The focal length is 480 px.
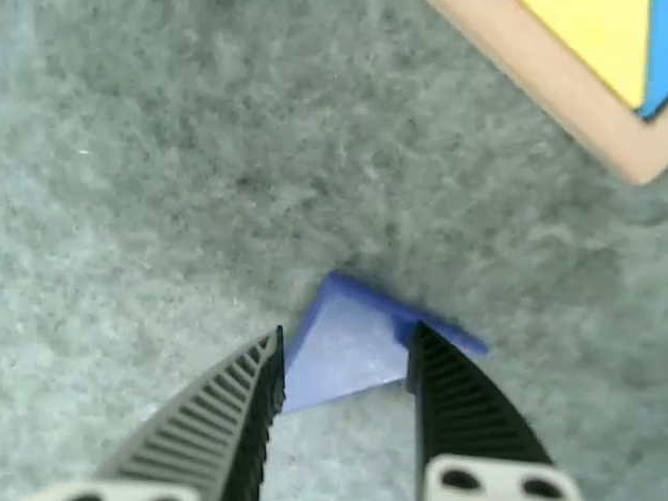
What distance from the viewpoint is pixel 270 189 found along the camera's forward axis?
0.117 m

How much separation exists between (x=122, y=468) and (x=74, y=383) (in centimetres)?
7.8

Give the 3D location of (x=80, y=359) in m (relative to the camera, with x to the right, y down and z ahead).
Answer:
(-0.073, 0.031, 0.138)

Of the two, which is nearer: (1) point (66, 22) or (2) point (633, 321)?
(1) point (66, 22)

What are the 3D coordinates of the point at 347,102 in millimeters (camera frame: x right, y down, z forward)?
(3, -34, 109)

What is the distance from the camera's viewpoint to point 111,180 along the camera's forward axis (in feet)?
0.388

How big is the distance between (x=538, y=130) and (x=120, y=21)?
0.316 feet

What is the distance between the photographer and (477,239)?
121 mm

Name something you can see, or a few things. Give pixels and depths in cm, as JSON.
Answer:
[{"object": "blue triangle", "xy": [350, 336], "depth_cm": 12.3}]

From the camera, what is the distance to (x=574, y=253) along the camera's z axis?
12.2 cm

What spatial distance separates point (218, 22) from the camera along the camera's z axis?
0.104 metres

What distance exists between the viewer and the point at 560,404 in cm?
13.9

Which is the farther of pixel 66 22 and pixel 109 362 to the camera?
pixel 109 362

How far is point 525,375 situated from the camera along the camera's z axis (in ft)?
0.444

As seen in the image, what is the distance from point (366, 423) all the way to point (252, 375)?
5.4 cm

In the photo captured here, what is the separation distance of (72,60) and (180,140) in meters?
0.029

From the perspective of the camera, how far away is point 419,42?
104 mm
